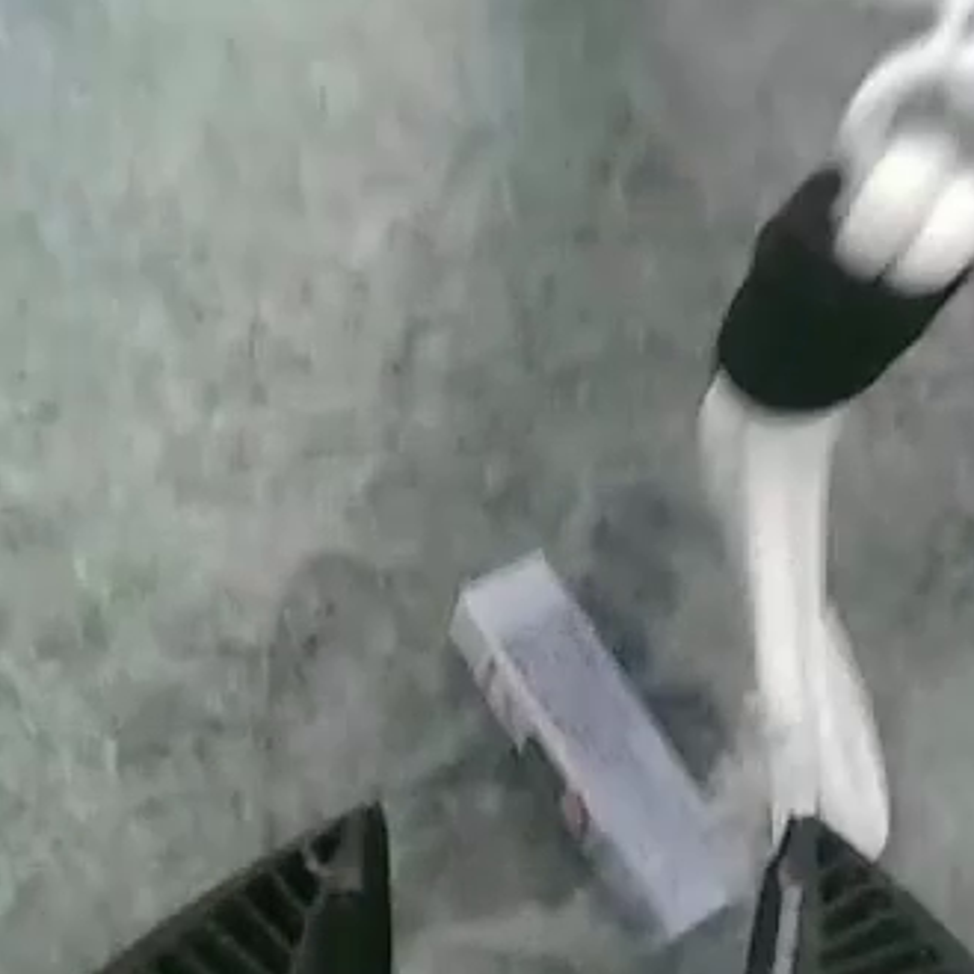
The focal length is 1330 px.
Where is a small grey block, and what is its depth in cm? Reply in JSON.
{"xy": [596, 744], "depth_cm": 19.2}
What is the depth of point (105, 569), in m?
0.210
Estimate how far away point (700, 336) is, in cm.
22.7
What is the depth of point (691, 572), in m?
0.213
